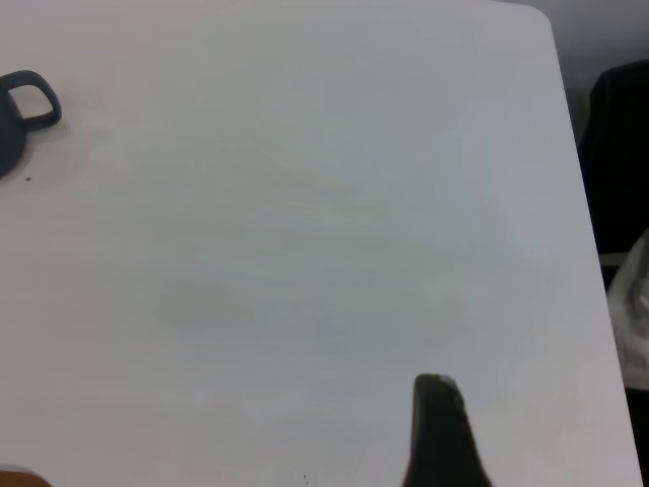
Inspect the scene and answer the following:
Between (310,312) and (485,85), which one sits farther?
(485,85)

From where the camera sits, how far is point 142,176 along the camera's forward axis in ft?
1.79

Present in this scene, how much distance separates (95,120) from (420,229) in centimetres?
31.4

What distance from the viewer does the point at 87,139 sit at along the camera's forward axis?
0.56 metres

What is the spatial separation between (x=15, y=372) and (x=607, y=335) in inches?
17.86

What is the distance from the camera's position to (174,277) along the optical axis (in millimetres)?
499

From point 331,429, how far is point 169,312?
15.3 cm

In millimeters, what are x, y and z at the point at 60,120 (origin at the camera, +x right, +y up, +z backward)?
(-237, 118, -571)

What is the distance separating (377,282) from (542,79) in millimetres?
302

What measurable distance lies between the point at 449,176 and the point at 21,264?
37.3 centimetres

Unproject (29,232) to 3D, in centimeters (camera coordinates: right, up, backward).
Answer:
(-23.7, 1.3, -51.1)

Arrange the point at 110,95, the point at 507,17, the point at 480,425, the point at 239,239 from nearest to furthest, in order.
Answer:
the point at 480,425
the point at 239,239
the point at 110,95
the point at 507,17

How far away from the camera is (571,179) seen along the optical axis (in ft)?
1.89

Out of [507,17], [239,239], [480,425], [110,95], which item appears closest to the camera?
[480,425]

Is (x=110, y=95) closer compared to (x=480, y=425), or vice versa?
(x=480, y=425)

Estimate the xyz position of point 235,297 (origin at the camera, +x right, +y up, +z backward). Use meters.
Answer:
(-0.067, -0.039, -0.493)

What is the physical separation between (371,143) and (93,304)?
28.4 cm

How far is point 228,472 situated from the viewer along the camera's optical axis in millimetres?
428

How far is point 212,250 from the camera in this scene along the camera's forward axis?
1.684 feet

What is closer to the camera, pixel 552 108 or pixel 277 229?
pixel 277 229

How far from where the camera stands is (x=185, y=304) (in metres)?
0.49

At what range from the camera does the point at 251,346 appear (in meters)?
0.47

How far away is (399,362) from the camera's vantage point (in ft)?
1.56
